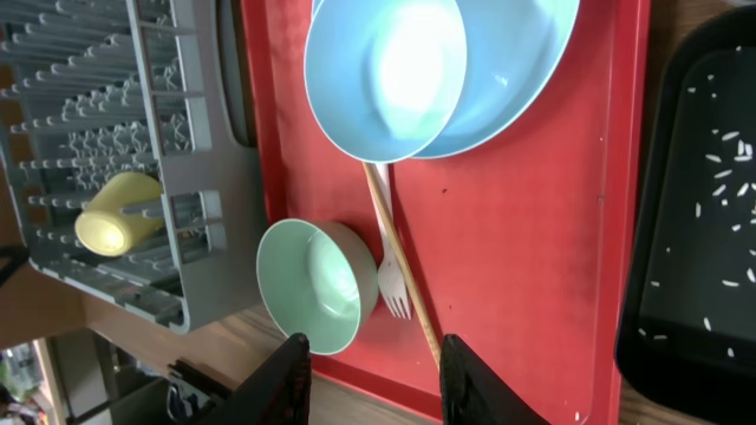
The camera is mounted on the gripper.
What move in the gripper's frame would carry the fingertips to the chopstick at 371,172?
4 mm to the left, then 27 mm down, then 216 mm forward
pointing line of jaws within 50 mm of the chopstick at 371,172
yes
